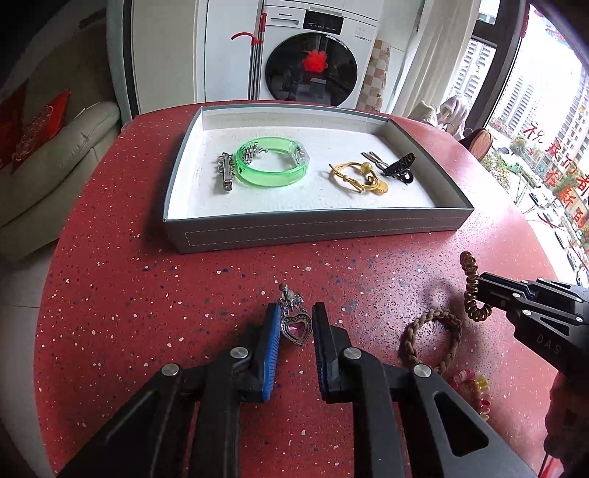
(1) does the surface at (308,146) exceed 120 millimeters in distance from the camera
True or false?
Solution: True
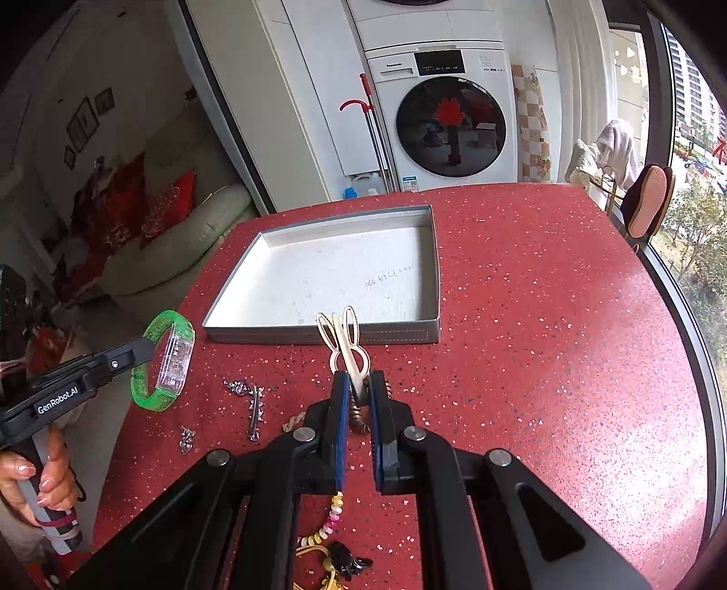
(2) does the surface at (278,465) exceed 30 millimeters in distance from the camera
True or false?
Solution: True
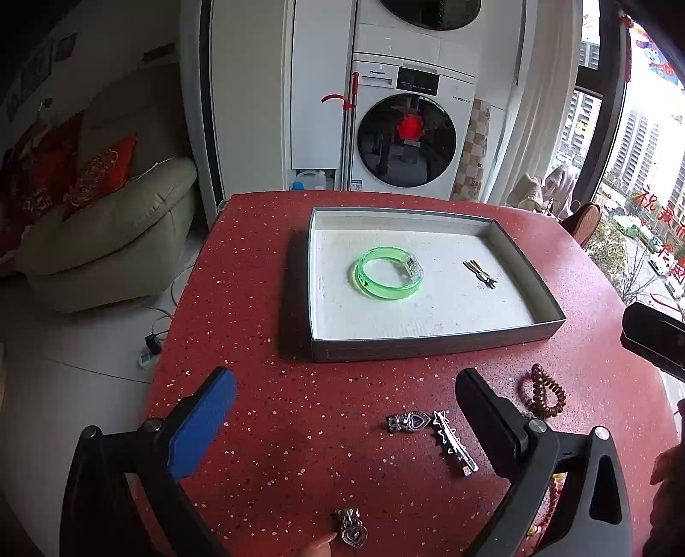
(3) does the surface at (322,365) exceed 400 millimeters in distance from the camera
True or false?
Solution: False
